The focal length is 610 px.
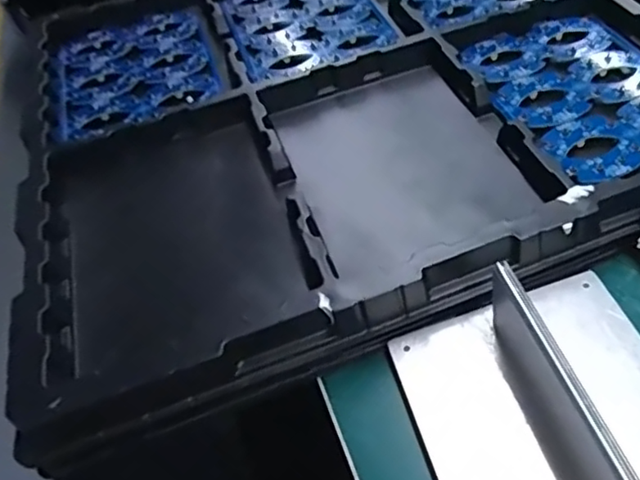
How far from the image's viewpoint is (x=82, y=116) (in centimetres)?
57.8

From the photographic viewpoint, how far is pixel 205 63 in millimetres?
609

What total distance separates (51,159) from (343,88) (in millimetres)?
234

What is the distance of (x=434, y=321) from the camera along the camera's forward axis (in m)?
0.371

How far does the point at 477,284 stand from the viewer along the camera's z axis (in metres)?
0.365

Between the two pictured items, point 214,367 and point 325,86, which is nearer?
point 214,367

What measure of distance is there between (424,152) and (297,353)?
0.647 feet

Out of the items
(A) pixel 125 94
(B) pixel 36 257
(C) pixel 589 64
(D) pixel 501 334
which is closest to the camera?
(D) pixel 501 334

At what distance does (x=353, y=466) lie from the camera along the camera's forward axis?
0.333 m

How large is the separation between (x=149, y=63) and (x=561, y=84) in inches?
15.05

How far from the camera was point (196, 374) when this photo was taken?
35.0cm

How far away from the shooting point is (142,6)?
0.690m

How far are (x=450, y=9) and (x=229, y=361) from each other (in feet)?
1.370

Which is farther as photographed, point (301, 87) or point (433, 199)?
point (301, 87)

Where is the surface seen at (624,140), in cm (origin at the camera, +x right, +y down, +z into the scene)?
(22.1, -7.3, 41.9)

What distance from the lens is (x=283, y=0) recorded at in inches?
26.13

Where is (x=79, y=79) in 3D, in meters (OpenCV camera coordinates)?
(-0.216, -0.147, 0.624)

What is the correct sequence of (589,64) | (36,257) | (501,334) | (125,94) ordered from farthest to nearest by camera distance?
1. (125,94)
2. (589,64)
3. (36,257)
4. (501,334)

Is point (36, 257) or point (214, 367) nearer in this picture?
point (214, 367)

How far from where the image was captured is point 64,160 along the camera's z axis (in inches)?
20.29

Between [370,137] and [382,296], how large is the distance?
0.612 ft

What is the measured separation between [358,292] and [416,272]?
0.118 feet

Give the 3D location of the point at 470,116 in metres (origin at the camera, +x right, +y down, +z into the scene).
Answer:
(0.121, -0.098, 0.480)
